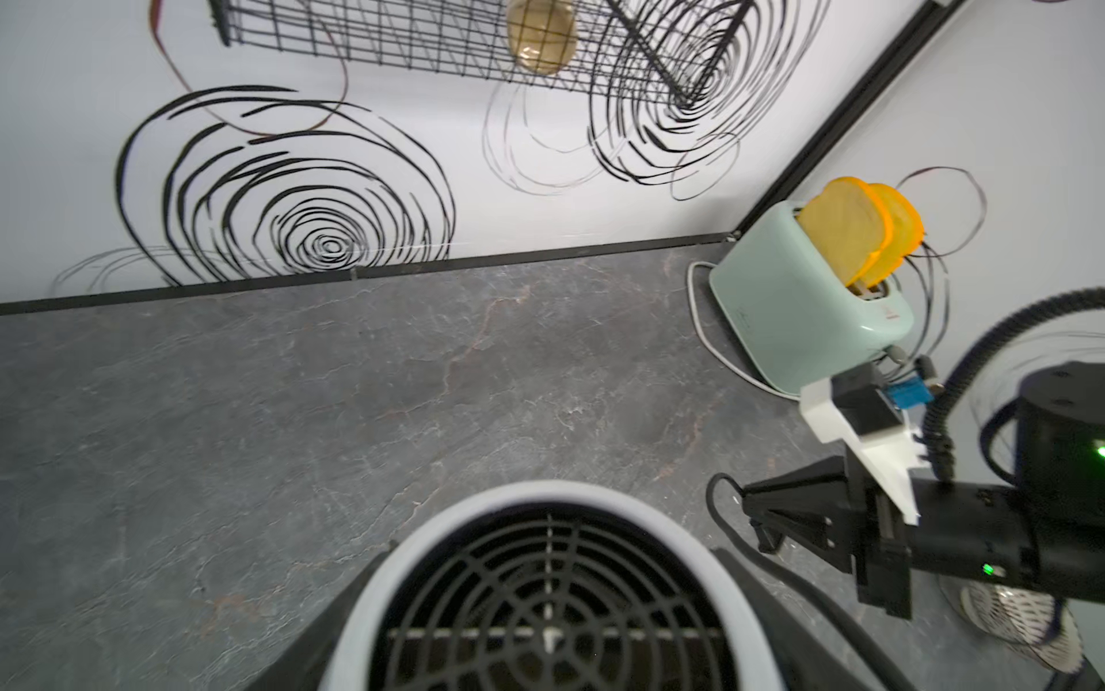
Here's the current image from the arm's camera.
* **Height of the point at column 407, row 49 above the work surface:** 22.5cm
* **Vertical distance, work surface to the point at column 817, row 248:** 16.7cm
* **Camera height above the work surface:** 40.5cm
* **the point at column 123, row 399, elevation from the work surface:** 0.0cm
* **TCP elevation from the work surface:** 30.2cm
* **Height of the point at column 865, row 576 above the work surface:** 17.9cm
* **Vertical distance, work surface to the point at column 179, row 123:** 15.3cm
